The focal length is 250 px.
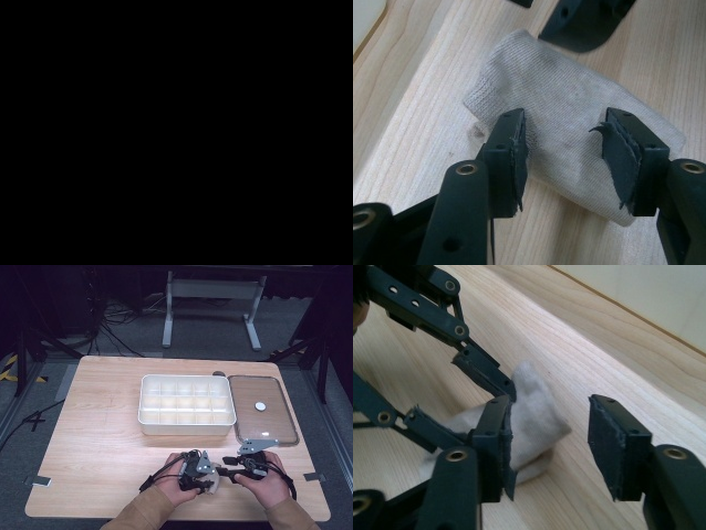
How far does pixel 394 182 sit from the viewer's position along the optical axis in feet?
0.436

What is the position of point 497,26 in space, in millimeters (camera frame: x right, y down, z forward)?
(-20, -70, 164)

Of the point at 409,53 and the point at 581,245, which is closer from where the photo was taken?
the point at 581,245

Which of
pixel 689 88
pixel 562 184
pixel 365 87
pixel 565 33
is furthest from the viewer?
pixel 365 87

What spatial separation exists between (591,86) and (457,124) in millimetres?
79

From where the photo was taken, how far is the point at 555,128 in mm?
100

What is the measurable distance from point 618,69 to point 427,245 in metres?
0.133

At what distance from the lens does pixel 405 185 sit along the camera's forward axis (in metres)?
0.132

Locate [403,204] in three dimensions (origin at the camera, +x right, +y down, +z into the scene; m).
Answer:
(-0.063, 0.037, 0.128)

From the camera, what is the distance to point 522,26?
6.36 inches

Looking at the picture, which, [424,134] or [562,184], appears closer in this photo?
[562,184]

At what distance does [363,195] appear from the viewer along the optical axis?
0.132m

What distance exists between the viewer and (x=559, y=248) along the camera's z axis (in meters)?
0.113

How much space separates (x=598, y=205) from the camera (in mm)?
102

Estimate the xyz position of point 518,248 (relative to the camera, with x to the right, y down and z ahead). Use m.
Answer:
(-0.005, 0.054, 0.115)

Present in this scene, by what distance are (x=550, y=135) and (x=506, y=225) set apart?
5.3 cm

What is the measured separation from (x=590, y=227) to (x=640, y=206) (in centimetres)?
4.4

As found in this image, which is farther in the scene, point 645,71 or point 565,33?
point 645,71

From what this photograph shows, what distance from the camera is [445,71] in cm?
15.5

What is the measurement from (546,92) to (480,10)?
10.4 centimetres

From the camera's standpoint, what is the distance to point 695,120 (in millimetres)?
127

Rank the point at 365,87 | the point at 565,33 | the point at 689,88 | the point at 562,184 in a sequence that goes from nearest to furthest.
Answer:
the point at 565,33 → the point at 562,184 → the point at 689,88 → the point at 365,87
